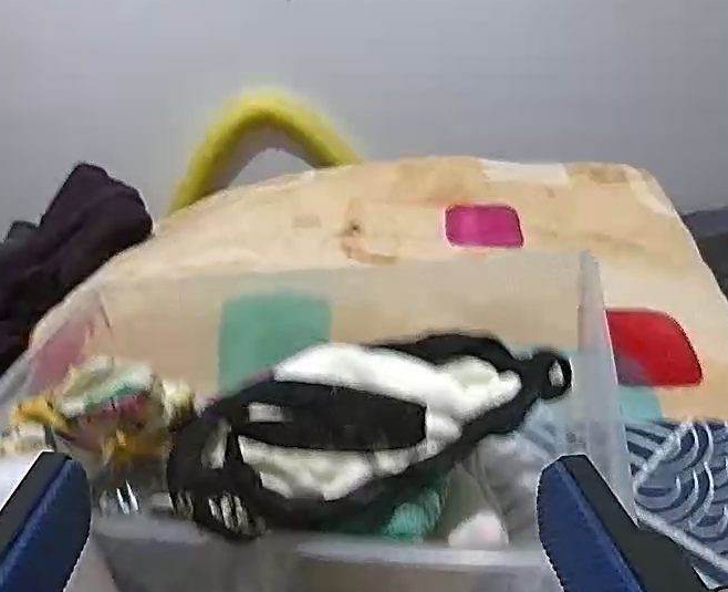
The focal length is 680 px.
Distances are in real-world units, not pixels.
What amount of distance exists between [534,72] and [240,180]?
736 millimetres

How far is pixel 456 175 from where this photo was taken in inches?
33.95

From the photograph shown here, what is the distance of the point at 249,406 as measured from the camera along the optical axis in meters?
0.191

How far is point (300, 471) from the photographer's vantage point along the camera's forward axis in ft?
0.605

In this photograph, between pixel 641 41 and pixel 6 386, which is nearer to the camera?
pixel 6 386

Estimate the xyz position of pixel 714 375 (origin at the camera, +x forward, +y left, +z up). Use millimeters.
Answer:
(513, -292, -65)

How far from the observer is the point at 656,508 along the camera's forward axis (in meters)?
0.245

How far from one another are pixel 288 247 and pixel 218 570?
1.701ft

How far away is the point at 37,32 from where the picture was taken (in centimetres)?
142.3

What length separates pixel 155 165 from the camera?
1.594 m

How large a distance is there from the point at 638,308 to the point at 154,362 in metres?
0.439

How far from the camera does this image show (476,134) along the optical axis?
1.540m

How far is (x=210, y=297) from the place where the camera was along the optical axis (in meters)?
0.334

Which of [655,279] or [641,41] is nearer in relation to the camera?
[655,279]

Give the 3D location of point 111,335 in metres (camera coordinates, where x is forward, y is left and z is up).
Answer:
(0.351, 0.136, -0.022)

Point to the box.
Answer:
[592, 356]

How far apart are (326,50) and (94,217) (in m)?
0.798

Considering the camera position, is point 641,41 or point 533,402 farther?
point 641,41
